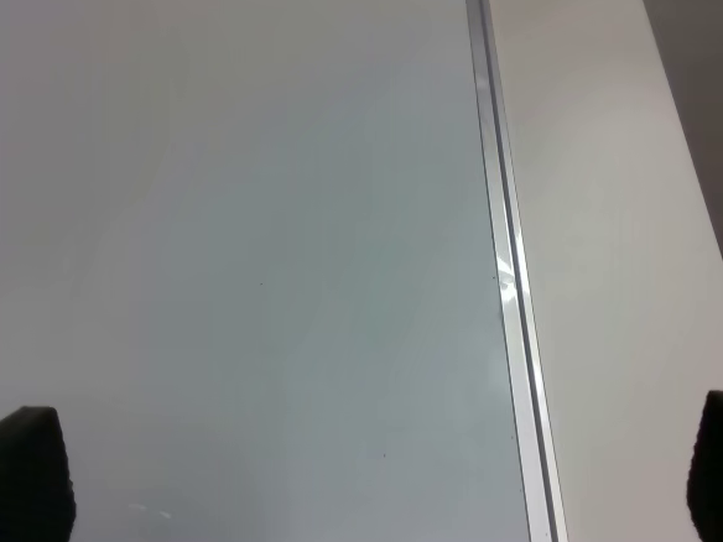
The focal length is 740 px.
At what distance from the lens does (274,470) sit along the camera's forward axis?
1.194 feet

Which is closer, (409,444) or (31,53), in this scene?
(409,444)

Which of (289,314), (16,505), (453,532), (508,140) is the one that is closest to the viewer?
(16,505)

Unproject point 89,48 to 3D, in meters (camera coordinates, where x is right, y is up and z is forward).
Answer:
(-0.187, 0.152, 0.521)

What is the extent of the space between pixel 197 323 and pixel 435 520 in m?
0.163

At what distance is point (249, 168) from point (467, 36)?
0.206 m

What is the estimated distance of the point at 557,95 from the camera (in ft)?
1.745

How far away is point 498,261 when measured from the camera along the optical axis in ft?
1.448

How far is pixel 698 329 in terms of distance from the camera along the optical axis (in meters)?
0.421

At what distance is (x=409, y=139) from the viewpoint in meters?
0.497

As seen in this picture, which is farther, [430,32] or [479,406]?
[430,32]

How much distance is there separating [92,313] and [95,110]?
152 mm

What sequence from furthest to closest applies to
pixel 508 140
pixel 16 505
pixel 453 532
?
pixel 508 140 → pixel 453 532 → pixel 16 505

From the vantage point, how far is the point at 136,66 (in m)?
0.514

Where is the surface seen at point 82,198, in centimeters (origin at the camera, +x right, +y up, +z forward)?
(-16.6, 4.3, 44.8)

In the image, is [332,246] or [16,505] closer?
[16,505]

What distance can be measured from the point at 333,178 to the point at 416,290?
9.5 cm

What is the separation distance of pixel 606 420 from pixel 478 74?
0.268 m

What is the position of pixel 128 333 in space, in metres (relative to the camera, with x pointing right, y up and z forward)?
(-0.126, -0.034, 0.403)

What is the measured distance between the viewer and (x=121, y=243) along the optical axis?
43.3cm

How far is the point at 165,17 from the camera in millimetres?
547

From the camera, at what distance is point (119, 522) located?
345 millimetres

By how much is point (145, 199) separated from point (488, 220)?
208 mm
